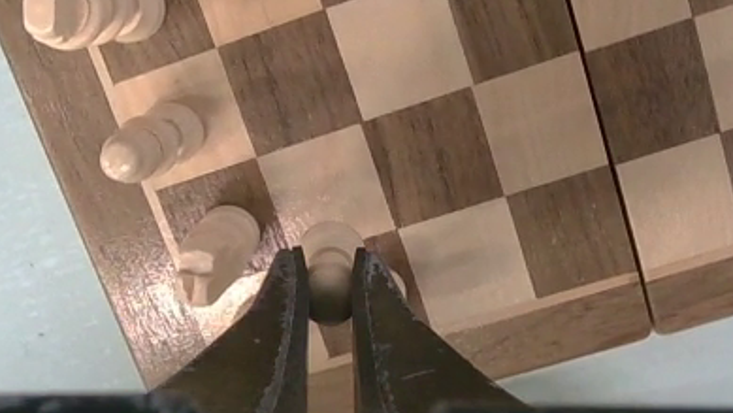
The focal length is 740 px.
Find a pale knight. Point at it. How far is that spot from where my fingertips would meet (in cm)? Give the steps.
Where the fingertips would meet: pixel (334, 265), depth: about 14.9 cm
Pale knight: pixel (213, 257), depth: about 16.7 cm
Forward = object depth - fingertip depth = 16.7 - 14.9 = 1.8 cm
Right of the fingertips: about -2.7 cm
Down from the fingertips: about 0.0 cm
Total distance = sqrt(forward^2 + right^2 + down^2) = sqrt(1.8^2 + (-2.7)^2 + 0.0^2) = 3.2 cm
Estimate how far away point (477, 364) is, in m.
0.206
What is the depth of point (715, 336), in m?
0.227
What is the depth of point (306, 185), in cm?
19.7
